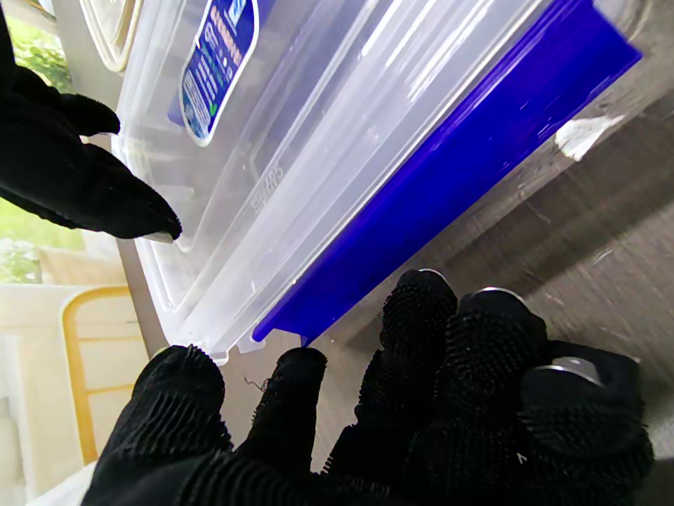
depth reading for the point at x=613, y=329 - 10.5 cm.
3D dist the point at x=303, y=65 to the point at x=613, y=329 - 17.0 cm.
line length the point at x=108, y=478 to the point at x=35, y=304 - 37.6 cm.
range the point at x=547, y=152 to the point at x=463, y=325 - 6.2 cm.
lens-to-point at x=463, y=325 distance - 9.7 cm.
